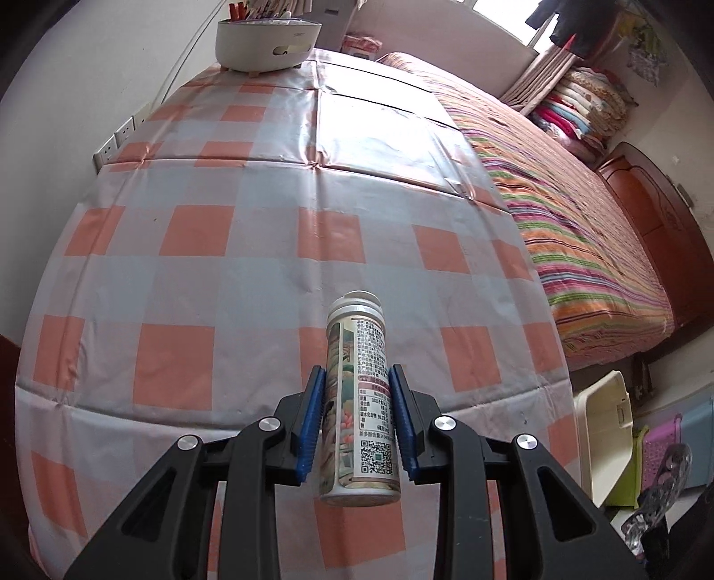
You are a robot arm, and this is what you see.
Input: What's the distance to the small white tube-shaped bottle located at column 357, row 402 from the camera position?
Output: 3.7 in
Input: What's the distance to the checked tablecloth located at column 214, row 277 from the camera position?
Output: 6.8 in
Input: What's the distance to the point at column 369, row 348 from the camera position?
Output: 4.5 in
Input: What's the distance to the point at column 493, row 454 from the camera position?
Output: 2.6 in
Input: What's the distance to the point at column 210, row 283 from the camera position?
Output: 6.7 in
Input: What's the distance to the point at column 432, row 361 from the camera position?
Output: 7.8 in
